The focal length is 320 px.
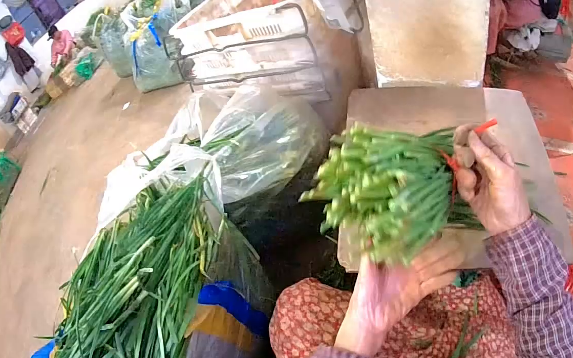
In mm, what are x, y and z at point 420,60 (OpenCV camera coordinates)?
(301, -290, 660)

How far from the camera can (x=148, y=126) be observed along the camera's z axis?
5.864 ft

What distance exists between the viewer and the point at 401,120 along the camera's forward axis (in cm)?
63.4

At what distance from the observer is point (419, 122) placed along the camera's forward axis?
2.013 ft

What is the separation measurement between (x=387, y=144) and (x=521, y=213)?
15.3 cm

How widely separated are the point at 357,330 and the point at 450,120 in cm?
48.4

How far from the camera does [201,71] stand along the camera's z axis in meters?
0.982

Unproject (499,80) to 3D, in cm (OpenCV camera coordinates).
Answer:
(91.3, -47.7, 111.8)

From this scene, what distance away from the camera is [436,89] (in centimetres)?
65.1

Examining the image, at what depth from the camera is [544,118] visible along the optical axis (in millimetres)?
950

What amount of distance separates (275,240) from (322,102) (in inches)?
16.05

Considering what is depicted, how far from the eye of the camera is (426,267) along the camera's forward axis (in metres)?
0.353

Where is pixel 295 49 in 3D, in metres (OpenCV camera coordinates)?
(0.012, -0.342, 0.782)

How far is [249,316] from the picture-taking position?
1.985 ft

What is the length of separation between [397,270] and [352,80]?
0.859 m

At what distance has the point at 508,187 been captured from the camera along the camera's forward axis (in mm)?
241
